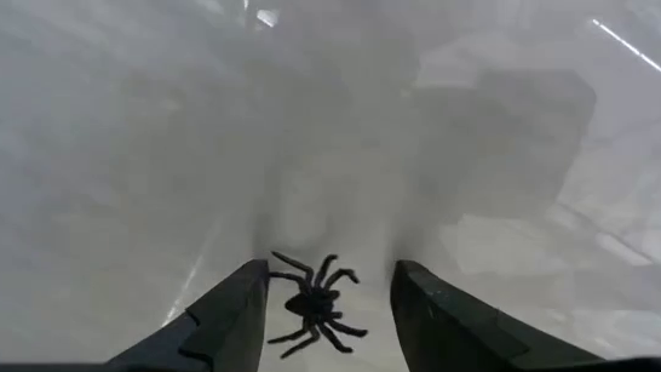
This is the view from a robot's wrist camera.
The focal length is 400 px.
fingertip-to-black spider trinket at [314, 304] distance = 1cm
